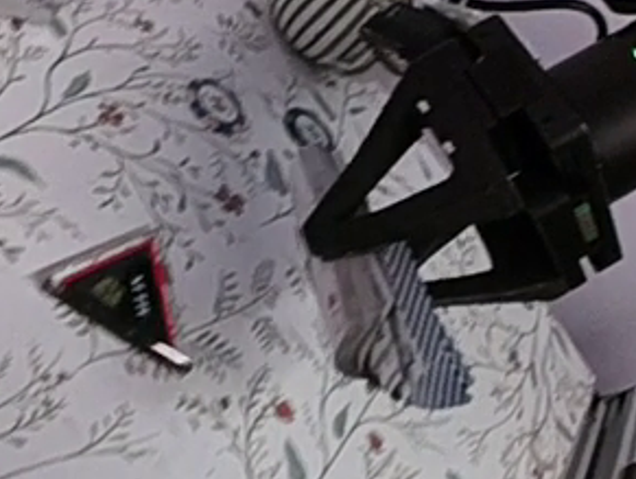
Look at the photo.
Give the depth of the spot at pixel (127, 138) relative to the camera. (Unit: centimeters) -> 35.6 centimeters
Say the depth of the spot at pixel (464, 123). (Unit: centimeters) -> 24.3 centimeters
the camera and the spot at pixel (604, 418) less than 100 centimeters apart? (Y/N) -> Y
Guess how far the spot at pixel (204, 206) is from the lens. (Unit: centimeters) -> 36.7 centimeters
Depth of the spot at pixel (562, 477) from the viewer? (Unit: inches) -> 18.0 inches
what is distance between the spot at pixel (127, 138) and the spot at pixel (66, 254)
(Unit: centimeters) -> 8.6 centimeters
